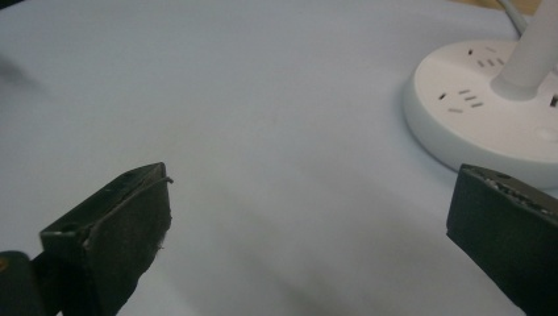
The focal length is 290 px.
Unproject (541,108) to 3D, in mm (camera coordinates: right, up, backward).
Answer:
(153, 29, -165)

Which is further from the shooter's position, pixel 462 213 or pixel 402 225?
pixel 402 225

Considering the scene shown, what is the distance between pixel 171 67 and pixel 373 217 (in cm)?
22.9

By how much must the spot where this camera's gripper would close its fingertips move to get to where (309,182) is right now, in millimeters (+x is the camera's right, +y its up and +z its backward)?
(12, -7, -73)

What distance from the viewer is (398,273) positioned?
0.485 feet

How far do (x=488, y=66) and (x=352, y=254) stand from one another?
0.515 ft

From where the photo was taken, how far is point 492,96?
17.4 cm

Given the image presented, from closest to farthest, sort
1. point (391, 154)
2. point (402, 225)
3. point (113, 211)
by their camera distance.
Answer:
point (113, 211) < point (402, 225) < point (391, 154)

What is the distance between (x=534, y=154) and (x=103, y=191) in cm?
19.3

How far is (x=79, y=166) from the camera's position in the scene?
0.213m

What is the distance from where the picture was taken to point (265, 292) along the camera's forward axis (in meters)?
0.148

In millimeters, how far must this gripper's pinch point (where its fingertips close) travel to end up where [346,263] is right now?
69

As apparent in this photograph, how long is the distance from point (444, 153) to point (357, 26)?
177 millimetres

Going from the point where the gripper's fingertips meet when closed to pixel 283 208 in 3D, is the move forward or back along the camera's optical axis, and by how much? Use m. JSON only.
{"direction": "forward", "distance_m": 0.064}

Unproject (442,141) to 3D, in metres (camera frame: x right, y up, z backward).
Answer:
(0.098, 0.010, -0.169)

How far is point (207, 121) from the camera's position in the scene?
22.8 cm

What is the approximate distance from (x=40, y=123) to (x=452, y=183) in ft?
1.068

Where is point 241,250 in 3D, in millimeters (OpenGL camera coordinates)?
(-21, -53, -163)

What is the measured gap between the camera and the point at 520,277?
6.6 centimetres

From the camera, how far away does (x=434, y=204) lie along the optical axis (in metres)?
0.168

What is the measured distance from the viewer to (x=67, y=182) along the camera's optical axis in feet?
0.671

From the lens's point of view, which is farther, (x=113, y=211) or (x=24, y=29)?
(x=24, y=29)

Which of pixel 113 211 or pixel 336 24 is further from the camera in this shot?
pixel 336 24

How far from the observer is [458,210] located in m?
0.082

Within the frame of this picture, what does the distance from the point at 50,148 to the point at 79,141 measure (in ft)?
0.075

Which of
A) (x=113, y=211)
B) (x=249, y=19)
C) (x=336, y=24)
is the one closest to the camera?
(x=113, y=211)

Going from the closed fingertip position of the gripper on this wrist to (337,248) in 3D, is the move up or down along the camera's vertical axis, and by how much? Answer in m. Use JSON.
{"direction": "down", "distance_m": 0.041}
